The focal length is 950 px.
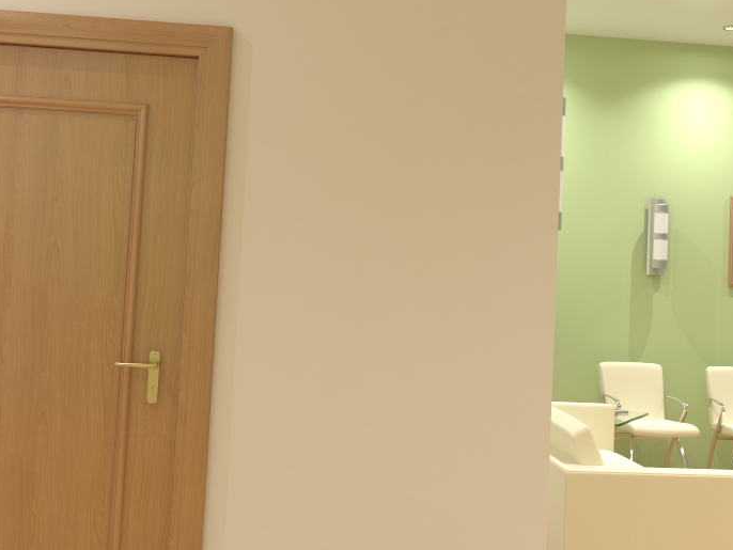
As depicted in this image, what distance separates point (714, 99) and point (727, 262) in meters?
1.26

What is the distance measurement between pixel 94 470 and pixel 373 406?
84 centimetres

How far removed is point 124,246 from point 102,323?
0.24 m

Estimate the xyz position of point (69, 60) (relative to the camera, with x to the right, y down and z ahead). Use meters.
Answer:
(-0.89, -0.64, 2.83)

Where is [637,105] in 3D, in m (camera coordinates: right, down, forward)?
(2.08, -1.30, 7.17)

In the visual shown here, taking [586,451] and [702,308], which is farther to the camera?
[702,308]

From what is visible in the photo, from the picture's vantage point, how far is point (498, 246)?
9.58 feet

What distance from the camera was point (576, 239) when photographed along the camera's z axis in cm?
713

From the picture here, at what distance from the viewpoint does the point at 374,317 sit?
114 inches

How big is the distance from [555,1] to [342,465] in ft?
5.19

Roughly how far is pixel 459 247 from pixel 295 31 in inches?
32.8

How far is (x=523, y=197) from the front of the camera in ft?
9.61

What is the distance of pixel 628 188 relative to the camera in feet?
23.5

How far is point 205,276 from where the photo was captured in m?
2.83

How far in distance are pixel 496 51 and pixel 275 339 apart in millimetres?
1122

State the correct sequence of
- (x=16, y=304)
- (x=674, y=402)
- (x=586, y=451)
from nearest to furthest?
(x=16, y=304) < (x=586, y=451) < (x=674, y=402)

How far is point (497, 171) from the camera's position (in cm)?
292

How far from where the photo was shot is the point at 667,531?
339 centimetres

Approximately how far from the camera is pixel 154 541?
2845 millimetres

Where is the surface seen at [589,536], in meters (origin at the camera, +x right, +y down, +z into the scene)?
(0.79, 0.92, 3.37)

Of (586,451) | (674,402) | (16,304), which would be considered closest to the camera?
(16,304)

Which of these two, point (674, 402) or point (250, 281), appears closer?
point (250, 281)

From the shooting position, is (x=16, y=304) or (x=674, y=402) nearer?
(x=16, y=304)
